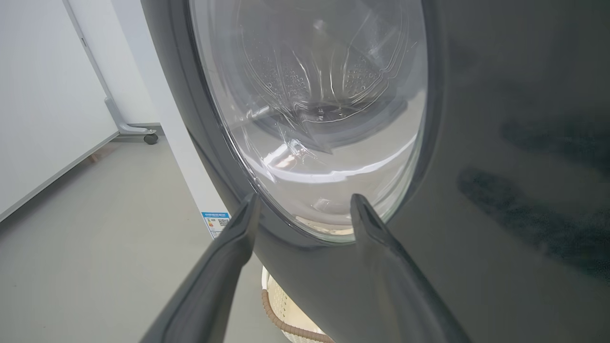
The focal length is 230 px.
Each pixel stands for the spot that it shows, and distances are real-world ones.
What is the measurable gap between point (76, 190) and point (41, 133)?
23.9 cm

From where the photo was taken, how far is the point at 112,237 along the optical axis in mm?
686

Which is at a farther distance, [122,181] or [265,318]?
[122,181]

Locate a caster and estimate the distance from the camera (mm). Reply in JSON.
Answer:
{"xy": [151, 138], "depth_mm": 1158}

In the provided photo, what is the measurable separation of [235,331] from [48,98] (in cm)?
105.6

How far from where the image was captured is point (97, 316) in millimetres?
503

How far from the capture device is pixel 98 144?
1.041 m

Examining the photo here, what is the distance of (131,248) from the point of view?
0.649 m

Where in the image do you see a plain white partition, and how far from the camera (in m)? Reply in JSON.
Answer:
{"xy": [48, 95], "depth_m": 0.817}

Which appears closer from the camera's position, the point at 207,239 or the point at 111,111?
the point at 207,239

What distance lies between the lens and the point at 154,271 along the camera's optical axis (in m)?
0.585

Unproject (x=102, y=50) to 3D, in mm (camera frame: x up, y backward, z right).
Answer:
(490, -950, -850)

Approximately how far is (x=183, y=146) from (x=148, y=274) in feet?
1.253

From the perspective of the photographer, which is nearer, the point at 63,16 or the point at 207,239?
the point at 207,239

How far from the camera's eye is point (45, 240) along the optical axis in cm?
68.9

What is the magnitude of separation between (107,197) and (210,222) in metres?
0.562

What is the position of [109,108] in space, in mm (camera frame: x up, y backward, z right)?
(275, -1077, -918)

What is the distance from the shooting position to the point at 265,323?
474mm

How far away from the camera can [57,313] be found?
0.508 meters
